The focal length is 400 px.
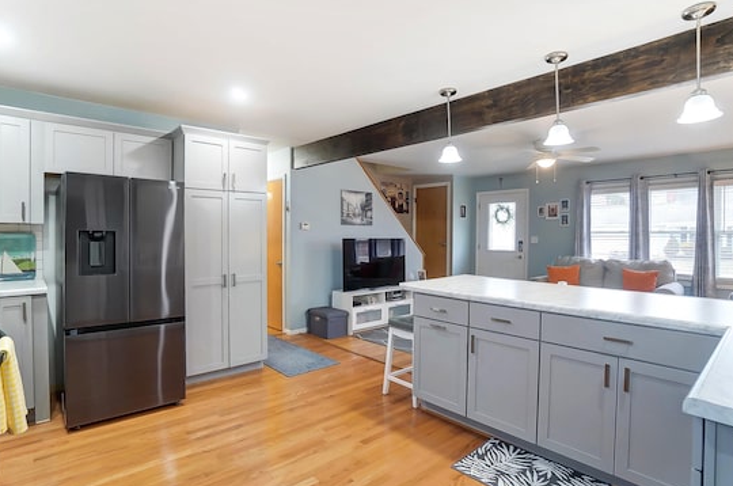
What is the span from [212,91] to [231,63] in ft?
1.87

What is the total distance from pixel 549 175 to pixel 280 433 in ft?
19.5

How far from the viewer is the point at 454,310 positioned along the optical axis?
2.62 meters

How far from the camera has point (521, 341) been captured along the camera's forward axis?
2276mm

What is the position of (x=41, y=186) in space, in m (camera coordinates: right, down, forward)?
(-2.35, -0.41, 2.86)

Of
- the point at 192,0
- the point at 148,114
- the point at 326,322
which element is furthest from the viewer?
the point at 326,322

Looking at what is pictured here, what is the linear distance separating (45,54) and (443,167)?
17.5 ft

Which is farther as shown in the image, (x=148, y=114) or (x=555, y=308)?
(x=148, y=114)

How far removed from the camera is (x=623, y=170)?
591cm

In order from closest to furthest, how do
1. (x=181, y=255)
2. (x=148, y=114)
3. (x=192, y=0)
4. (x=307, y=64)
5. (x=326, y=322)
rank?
(x=192, y=0) → (x=307, y=64) → (x=181, y=255) → (x=148, y=114) → (x=326, y=322)

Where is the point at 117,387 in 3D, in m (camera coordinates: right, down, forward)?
(-1.71, 0.99, 2.75)

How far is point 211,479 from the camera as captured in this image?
2.10 m

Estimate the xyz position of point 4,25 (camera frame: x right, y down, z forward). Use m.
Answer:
(-1.86, -1.12, 2.03)

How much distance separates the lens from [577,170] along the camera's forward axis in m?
6.37

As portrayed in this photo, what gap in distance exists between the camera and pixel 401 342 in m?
4.64

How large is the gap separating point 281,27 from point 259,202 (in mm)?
1815

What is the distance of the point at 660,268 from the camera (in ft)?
16.8

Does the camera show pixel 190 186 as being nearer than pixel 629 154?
Yes

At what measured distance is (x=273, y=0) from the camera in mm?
1858

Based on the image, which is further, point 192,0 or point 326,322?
point 326,322

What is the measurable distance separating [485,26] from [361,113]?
164 cm

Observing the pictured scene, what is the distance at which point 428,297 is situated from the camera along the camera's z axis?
2.79 meters

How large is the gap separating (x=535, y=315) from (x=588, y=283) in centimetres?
392
